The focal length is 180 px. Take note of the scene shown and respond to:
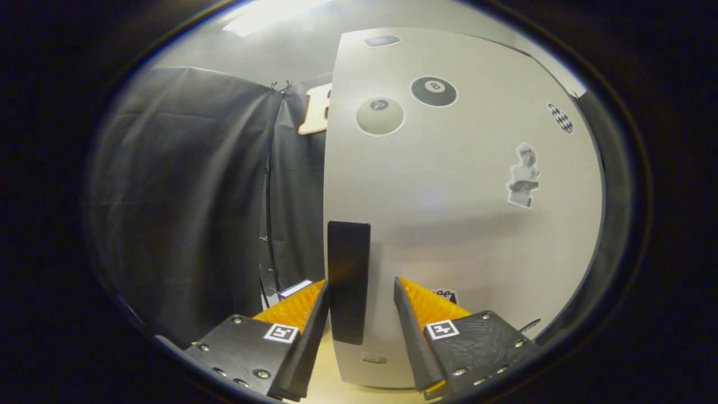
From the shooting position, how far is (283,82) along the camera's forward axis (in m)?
0.745

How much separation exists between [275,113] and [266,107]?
0.093 meters

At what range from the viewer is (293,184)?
0.658m

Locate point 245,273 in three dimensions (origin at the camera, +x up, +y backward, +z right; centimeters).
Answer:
(-35.0, -69.3, -56.0)

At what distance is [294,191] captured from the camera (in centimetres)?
65.5

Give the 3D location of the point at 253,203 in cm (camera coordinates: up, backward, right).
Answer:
(2.7, -70.9, -48.6)

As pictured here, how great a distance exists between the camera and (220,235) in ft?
1.970

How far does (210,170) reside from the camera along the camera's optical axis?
1.747 ft

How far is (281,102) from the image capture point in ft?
2.363

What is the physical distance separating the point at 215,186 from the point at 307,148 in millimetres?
419

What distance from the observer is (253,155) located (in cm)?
70.2

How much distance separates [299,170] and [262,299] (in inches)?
30.19

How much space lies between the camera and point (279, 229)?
2.229ft

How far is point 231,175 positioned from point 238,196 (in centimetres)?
11.1
